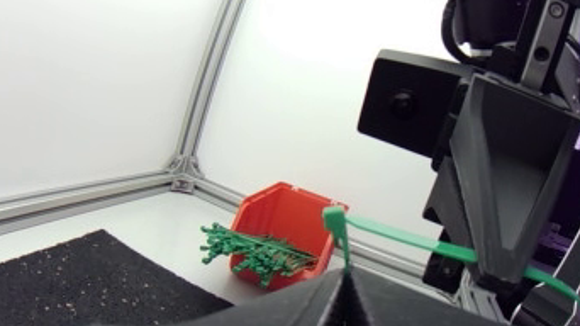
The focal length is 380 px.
est. distance pixel (536,97) to pixel (260,201) (centimetres): 53
pixel (141,101) vs pixel (536,97) depth delta (centimetres): 61
pixel (260,201) depth estimate (centimetres): 63
pixel (287,250)/pixel (577,53) closer to camera: pixel (577,53)
